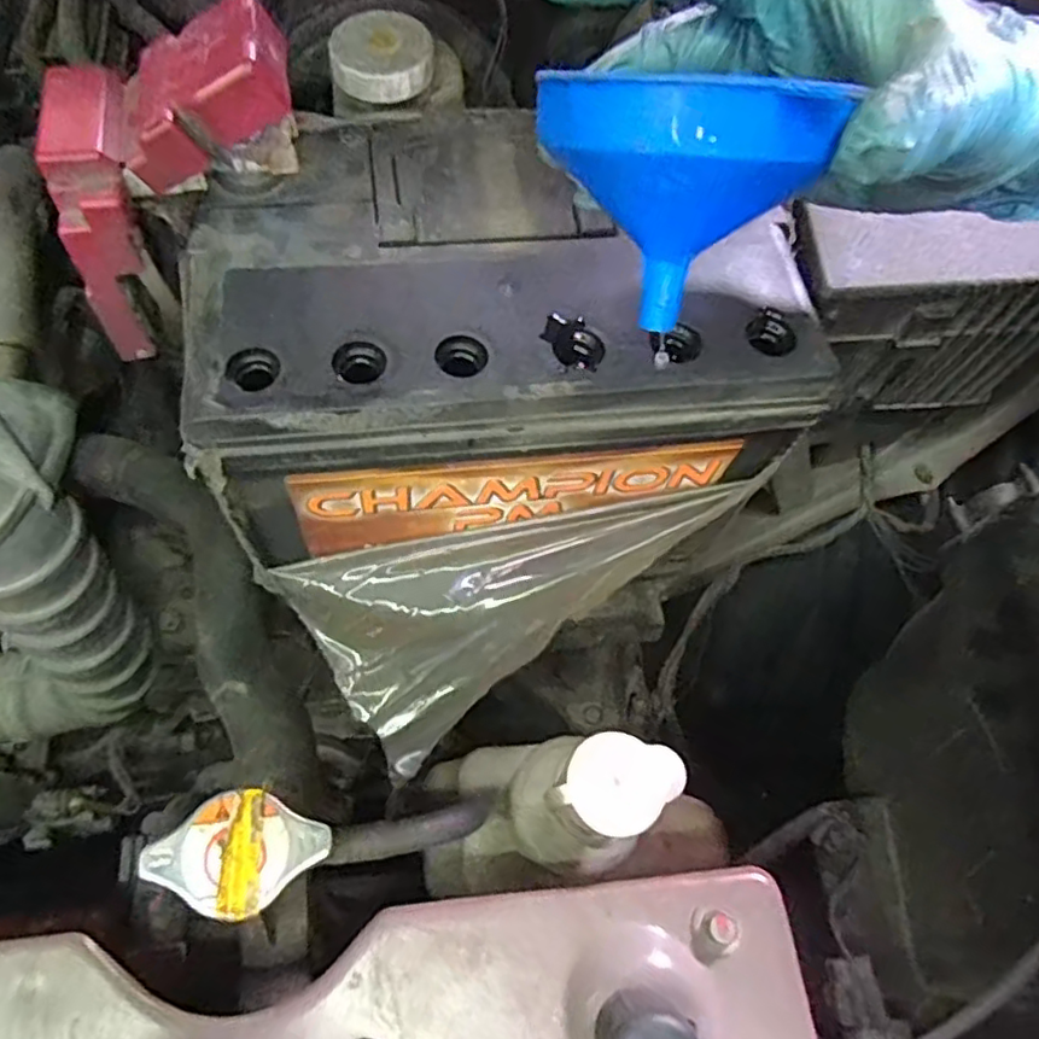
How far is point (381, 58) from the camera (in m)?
0.386
